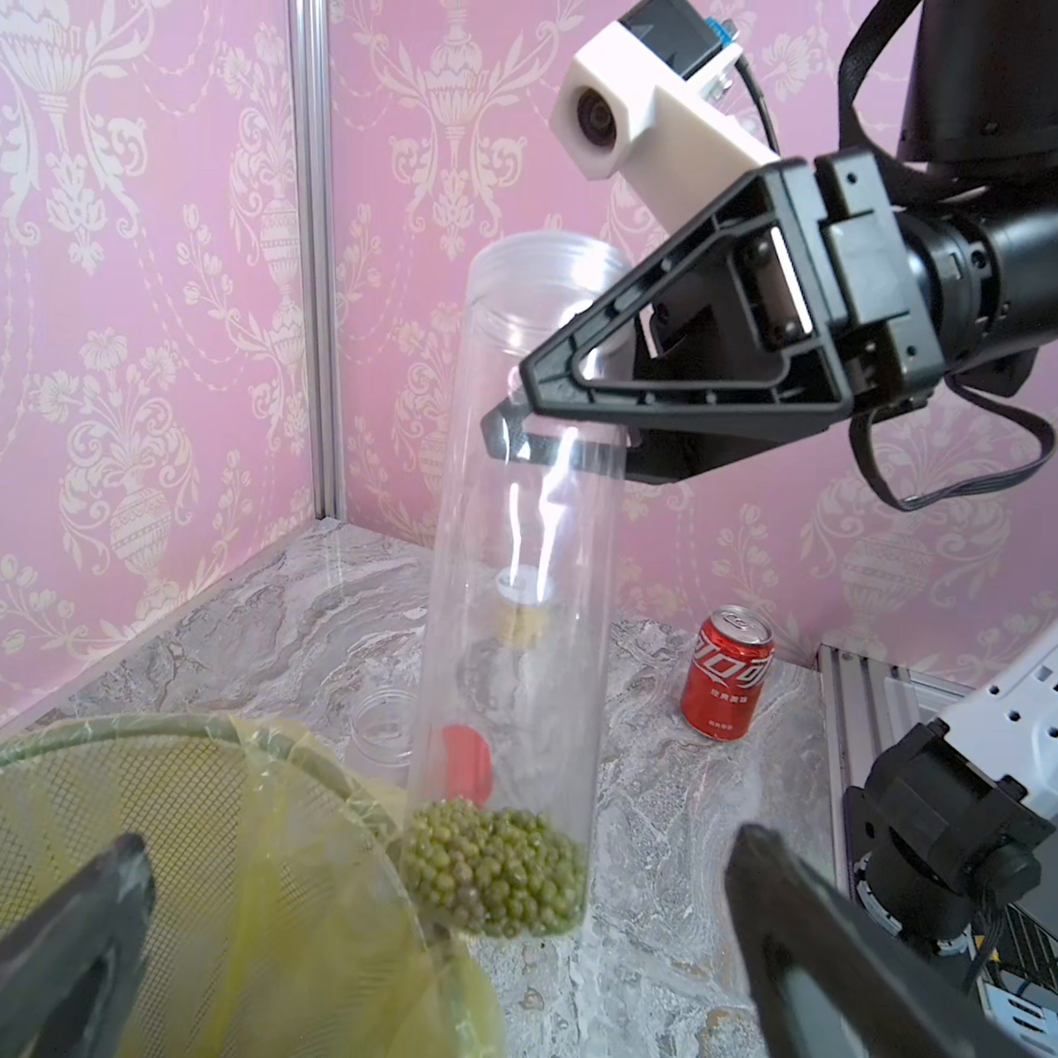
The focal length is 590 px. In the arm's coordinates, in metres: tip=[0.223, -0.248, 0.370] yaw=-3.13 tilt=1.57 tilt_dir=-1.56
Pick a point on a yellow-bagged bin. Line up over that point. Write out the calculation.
Yellow-bagged bin: pixel (18, 752)
Going straight down, the gripper lands: below the picture
Error right in the picture ≈ -0.158 m
Error up in the picture ≈ 0.102 m
Picture right, in the arm's axes = (cos(yaw), sin(yaw)) = (cos(-3.13), sin(-3.13)) = (-1.000, -0.012)
Picture up, in the arm's axes = (-sin(yaw), cos(yaw)) = (0.012, -1.000)
Move = error right · picture right + error up · picture up = -0.158 · (-1.000, -0.012) + 0.102 · (0.012, -1.000) = (0.159, -0.100) m
Goal = tip + move = (0.223, -0.248) + (0.159, -0.100) = (0.382, -0.348) m
Distance to move = √(0.159² + (-0.100)²) = 0.188 m
Lined up already (within 0.02 m)? 0.188 ≥ 0.02, so no
